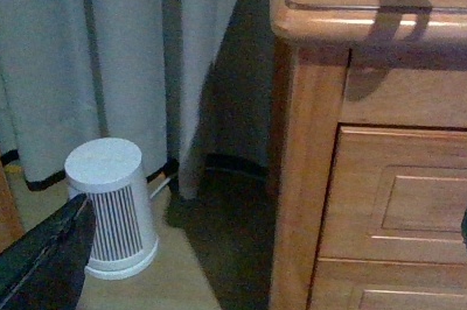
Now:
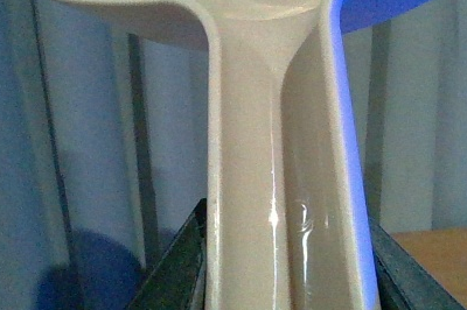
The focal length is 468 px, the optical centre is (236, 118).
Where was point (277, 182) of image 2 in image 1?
moved
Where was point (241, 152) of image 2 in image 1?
moved
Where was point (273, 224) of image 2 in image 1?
moved
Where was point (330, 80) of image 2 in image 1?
moved
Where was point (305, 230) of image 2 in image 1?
moved
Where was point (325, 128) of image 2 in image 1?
moved
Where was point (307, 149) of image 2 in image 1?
moved
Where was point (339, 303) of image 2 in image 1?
moved
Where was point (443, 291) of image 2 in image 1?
on the gripper
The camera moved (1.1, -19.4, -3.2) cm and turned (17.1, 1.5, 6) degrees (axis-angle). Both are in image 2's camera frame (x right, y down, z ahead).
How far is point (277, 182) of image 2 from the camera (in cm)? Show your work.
Same point in image 1: it moved, so can't triangulate
Depth ≈ 10.0 cm
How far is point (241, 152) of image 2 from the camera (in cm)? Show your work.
Same point in image 1: it moved, so can't triangulate
Depth ≈ 9.4 cm
